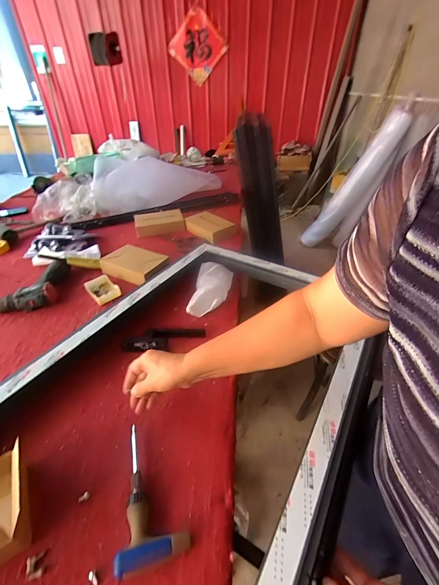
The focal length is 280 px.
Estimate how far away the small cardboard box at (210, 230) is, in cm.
108.6
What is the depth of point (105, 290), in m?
0.763
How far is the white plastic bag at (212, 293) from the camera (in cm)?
75.0
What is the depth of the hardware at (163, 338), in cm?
61.8
